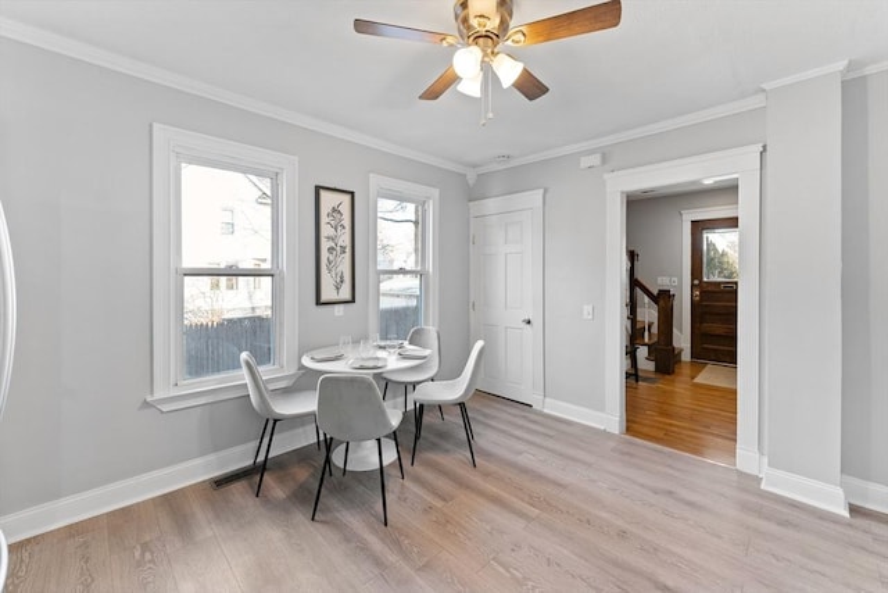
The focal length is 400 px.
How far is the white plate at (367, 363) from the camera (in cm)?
262.4
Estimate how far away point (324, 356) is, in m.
2.867
